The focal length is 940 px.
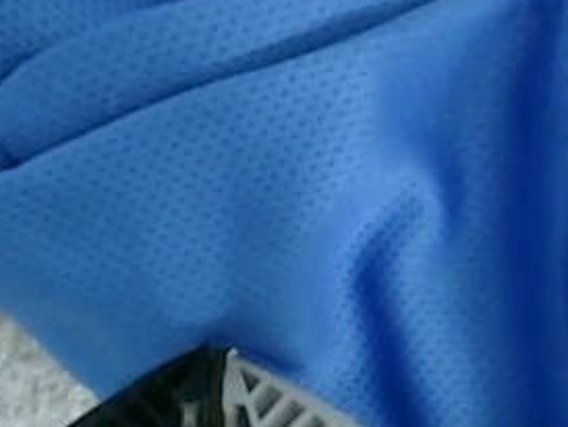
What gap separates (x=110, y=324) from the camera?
0.13m

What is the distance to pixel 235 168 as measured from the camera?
0.12 metres

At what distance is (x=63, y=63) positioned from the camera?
0.12m

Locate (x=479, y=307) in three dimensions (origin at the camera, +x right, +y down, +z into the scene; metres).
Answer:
(0.029, 0.014, 0.139)

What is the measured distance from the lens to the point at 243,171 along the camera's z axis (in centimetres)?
12.3

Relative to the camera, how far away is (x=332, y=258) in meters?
0.13

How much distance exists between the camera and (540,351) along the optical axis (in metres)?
0.14

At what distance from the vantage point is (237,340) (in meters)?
0.13

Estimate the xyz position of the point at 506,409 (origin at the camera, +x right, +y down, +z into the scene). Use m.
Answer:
(0.033, 0.029, 0.140)

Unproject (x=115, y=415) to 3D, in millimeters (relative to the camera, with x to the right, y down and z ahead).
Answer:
(-20, 24, 111)

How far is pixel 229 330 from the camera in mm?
129

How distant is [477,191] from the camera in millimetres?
139
